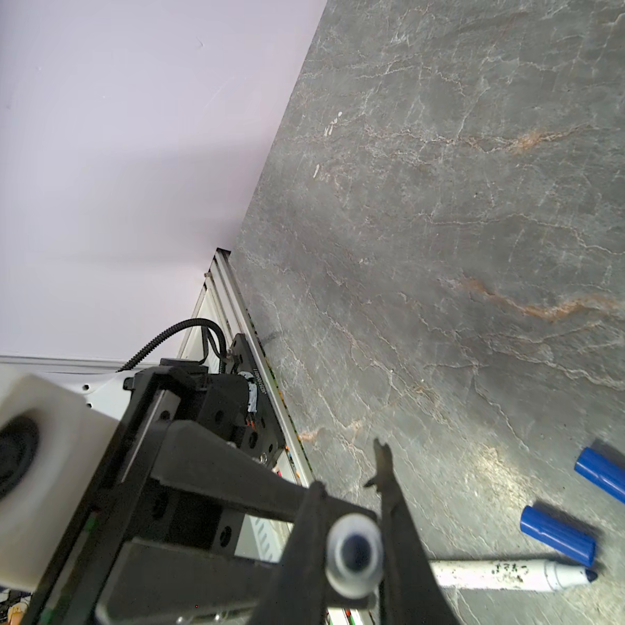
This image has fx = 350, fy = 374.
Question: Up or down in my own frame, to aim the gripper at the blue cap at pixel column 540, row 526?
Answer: down

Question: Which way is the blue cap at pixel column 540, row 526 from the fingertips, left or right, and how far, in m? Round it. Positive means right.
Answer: 0.11

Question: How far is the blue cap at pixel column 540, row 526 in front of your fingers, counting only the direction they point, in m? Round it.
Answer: 0.06

